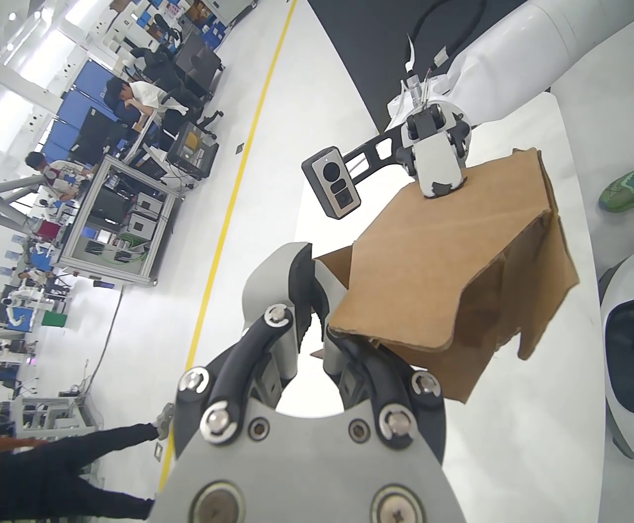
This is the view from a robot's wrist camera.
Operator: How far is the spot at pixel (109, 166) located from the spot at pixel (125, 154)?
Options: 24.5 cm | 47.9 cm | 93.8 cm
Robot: 24.5 cm
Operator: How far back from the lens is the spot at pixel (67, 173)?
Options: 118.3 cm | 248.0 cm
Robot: 248.0 cm
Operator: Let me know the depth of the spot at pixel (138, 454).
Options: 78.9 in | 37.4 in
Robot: 78.9 in
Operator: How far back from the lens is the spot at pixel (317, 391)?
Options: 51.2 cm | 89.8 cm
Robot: 51.2 cm
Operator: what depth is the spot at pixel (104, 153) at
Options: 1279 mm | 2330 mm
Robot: 2330 mm
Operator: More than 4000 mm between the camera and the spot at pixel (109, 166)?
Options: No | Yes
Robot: No
